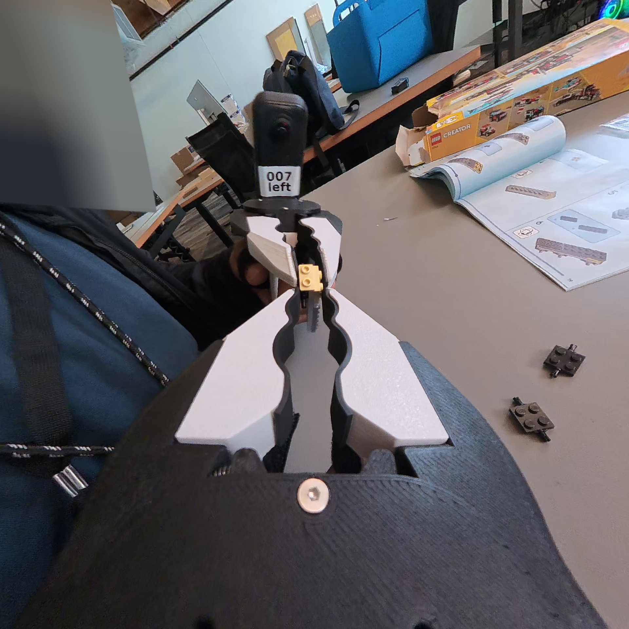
Work out how far the point at (529, 273) is from the camera's viewpoint. Give it in m. Use a full sentence. The camera sees the point at (529, 273) at a depth of 0.235m.
Work out how far the point at (362, 66) is from the camera's viewpoint. Give it in m. Use a full sentence. The camera sees the point at (362, 66) at a depth of 1.191m.
Work out how far the point at (419, 437) is from the camera's viewpoint. Give it in m. Use a full sentence. The camera sees the point at (419, 437) at a depth of 0.065m.
Work out how far the point at (396, 310) is from the camera's viewpoint. Give it in m. Use a full sentence. The camera sees the point at (396, 310) at a depth of 0.276m.
